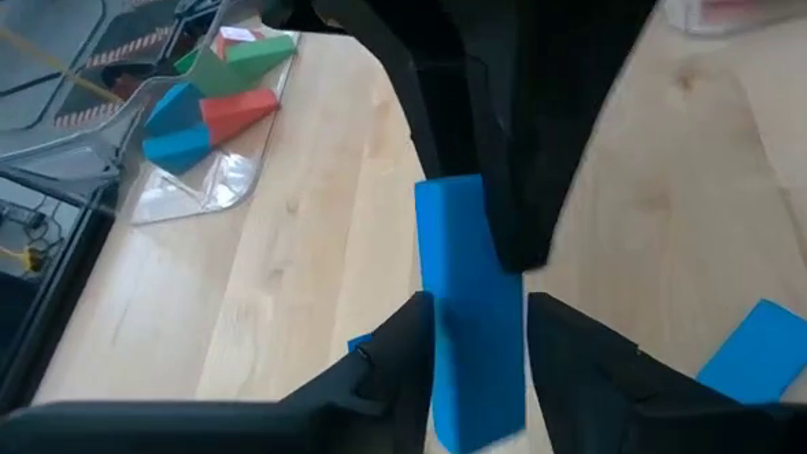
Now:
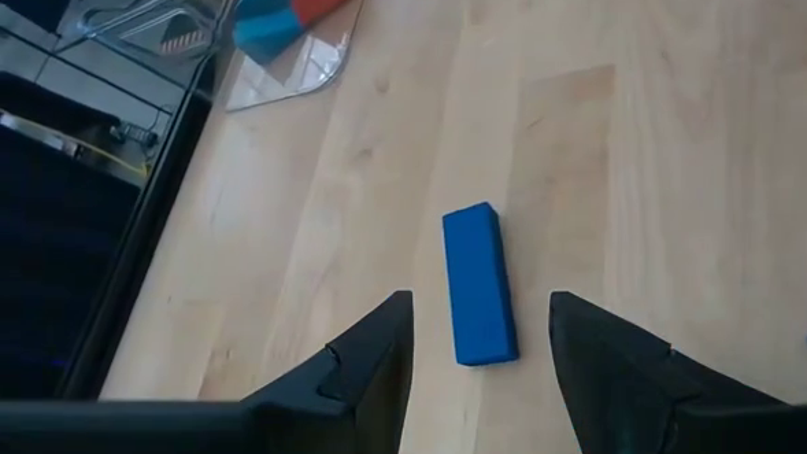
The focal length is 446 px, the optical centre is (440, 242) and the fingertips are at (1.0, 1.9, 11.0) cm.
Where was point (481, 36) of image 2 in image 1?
[380, 169]
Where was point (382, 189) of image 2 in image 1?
[294, 312]
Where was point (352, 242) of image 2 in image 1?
[265, 364]
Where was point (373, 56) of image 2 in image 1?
[282, 178]
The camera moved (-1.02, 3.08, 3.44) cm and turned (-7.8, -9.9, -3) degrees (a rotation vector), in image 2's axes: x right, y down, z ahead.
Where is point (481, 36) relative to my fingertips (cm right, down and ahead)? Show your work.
In image 1: (380, 169)
Lens distortion: small
Corrected for the turn = (380, 169) rotated by (7.8, 9.9, 3) degrees = (462, 104)
Shift in y = 104 − 36 = 68 px
Pixels from centre = 104 − 242 = -138 px
Depth = (focal length × move down − pixels from centre × move ahead) / shift = (446 × 3.08 − (-138) × 3.44) / 68 = (1373.68 − (-474.72)) / 68 = 1848.4 / 68 = 27.2 cm
Right of the camera = (x − centre x) × depth / focal length = (481 − 440) × 27.2 / 446 = 2.5 cm
Down from the camera = (y − centre y) × depth / focal length = (36 − 242) × 27.2 / 446 = -12.6 cm
From the fingertips = (right, down, depth) − fingertips = (2.5, -12.6, 27.2) − (1.0, 1.9, 11.0) = (1.5, -14.5, 16.2) cm
Is that point where the fingertips would close? no
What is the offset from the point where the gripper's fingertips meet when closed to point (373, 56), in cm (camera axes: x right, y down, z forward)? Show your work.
In image 1: (282, 178)
Lens distortion: small
Corrected for the turn = (282, 178) rotated by (7.8, 9.9, 3) degrees = (366, 112)
Shift in y = 112 − 56 = 56 px
Pixels from centre = 112 − 242 = -130 px
Depth = (focal length × move down − pixels from centre × move ahead) / shift = (446 × 3.08 − (-130) × 3.44) / 56 = (1373.68 − (-447.2)) / 56 = 1820.88 / 56 = 32.5 cm
Right of the camera = (x − centre x) × depth / focal length = (373 − 440) × 32.5 / 446 = -4.9 cm
Down from the camera = (y − centre y) × depth / focal length = (56 − 242) × 32.5 / 446 = -13.6 cm
From the fingertips = (right, down, depth) − fingertips = (-4.9, -13.6, 32.5) − (1.0, 1.9, 11.0) = (-5.9, -15.5, 21.5) cm
Is that point where the fingertips would close? no
